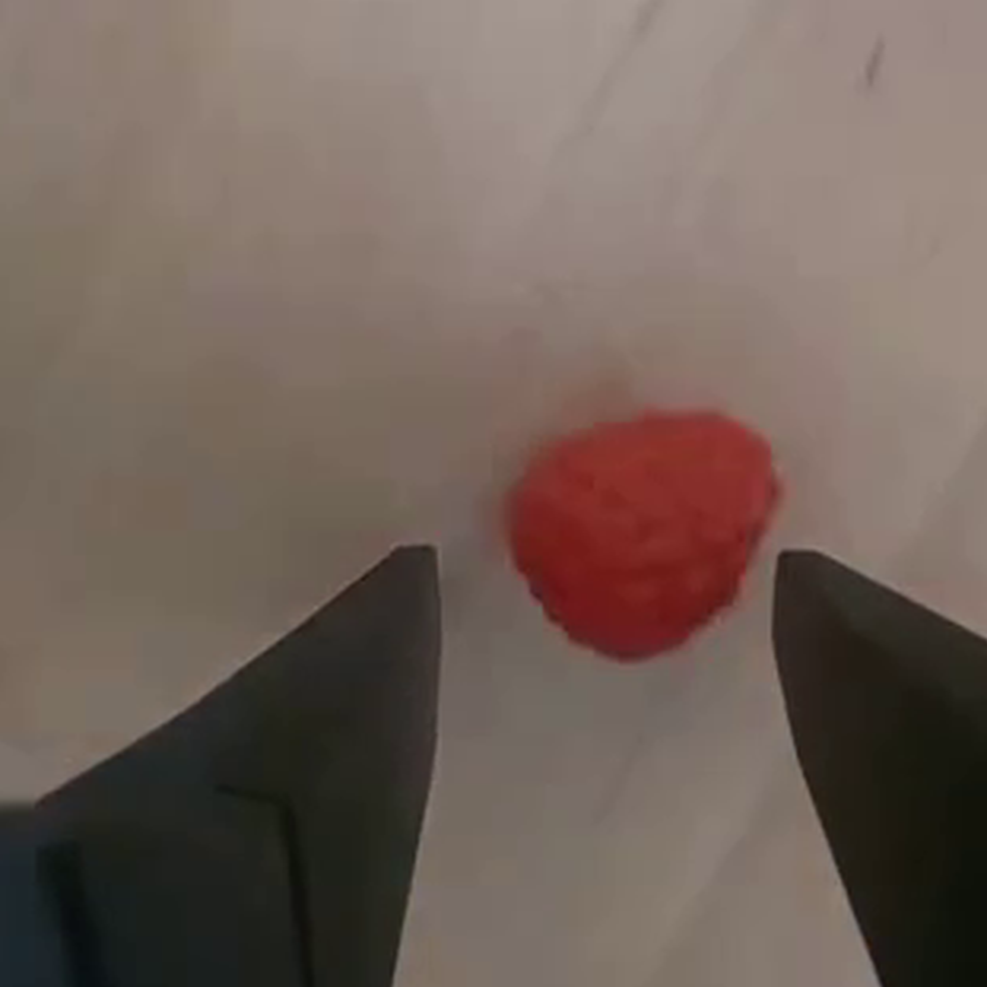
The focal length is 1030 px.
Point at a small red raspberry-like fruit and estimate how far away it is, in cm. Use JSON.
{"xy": [649, 534], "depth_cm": 10.0}
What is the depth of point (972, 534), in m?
0.12
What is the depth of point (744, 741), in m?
0.12
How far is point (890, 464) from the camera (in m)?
0.12
